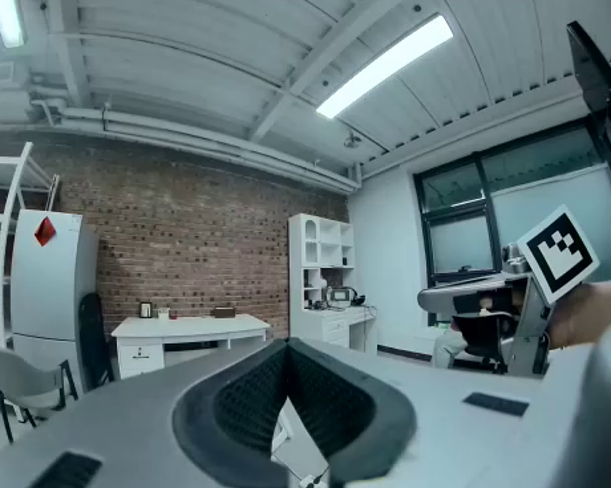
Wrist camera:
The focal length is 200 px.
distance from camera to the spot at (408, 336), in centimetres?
About 238.4 centimetres.
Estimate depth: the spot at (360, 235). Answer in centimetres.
About 314.5 centimetres.
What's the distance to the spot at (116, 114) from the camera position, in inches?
About 42.9 inches.
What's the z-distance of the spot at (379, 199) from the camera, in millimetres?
About 2936 millimetres.
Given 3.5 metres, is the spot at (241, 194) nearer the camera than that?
Yes.
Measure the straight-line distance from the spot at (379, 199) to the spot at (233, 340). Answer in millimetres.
About 2704 millimetres.
